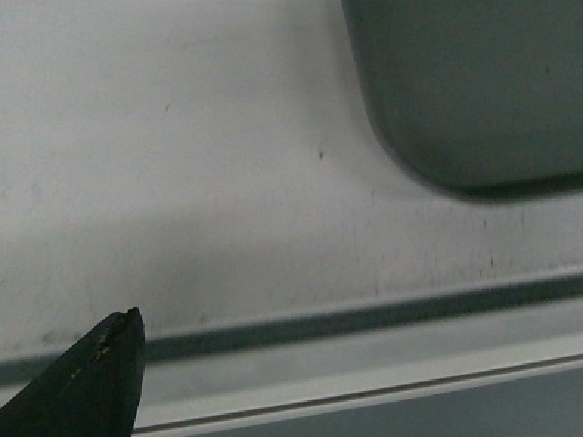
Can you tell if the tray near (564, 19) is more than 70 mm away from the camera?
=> yes
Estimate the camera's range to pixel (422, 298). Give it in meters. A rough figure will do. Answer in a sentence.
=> The range from the camera to pixel (422, 298) is 0.16 m.
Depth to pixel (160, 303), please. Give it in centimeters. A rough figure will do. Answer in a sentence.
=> Along the camera's viewing axis, pixel (160, 303) is 16 cm out.
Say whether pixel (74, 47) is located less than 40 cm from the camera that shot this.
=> yes
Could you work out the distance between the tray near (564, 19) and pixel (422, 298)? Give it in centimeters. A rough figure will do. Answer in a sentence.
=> The estimated distance from pixel (422, 298) to the tray near (564, 19) is 10 cm.
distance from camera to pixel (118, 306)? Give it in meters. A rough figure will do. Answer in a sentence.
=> Relative to the camera, pixel (118, 306) sits at a depth of 0.14 m.
